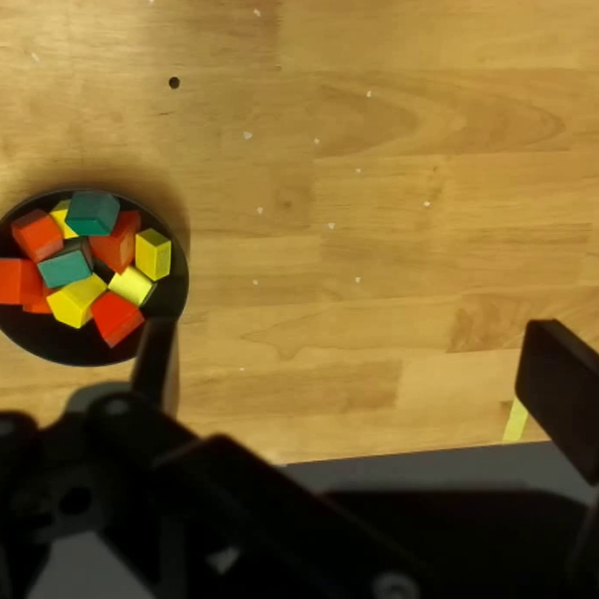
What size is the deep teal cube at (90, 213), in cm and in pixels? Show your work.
Actual size ≈ 3.9 cm
Edges: (70, 208), (115, 220)
Size in pixels = √((115 − 70)² + (220 − 208)²) = 47 px
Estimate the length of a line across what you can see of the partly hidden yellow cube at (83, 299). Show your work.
Actual size ≈ 5.3 cm
Edges: (55, 317), (106, 286)
Size in pixels = √((106 − 55)² + (317 − 286)²) = 60 px
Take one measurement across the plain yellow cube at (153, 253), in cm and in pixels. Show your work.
Actual size ≈ 4.3 cm
Edges: (153, 230), (153, 279)
Size in pixels = 279 − 230 = 49 px
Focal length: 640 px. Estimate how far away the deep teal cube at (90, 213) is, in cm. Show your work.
Distance from the camera = focal length × actual size / size in pixels = 640 × 3.9 / 47 = 53.1 cm
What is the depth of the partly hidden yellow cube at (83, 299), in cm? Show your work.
Distance from the camera = focal length × actual size / size in pixels = 640 × 5.3 / 60 = 56.5 cm
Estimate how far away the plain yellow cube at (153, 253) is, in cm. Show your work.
Distance from the camera = focal length × actual size / size in pixels = 640 × 4.3 / 49 = 56.2 cm
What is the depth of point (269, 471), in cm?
9.0
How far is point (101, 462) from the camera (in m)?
0.111
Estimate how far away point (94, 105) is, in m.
0.526
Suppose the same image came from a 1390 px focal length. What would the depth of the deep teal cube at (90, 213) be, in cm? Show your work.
Distance from the camera = focal length × actual size / size in pixels = 1390 × 3.9 / 47 = 115.3 cm
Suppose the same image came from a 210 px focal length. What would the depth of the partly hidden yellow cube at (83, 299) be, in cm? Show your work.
Distance from the camera = focal length × actual size / size in pixels = 210 × 5.3 / 60 = 18.6 cm
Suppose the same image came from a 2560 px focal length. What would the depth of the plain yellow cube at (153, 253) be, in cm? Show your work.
Distance from the camera = focal length × actual size / size in pixels = 2560 × 4.3 / 49 = 224.7 cm
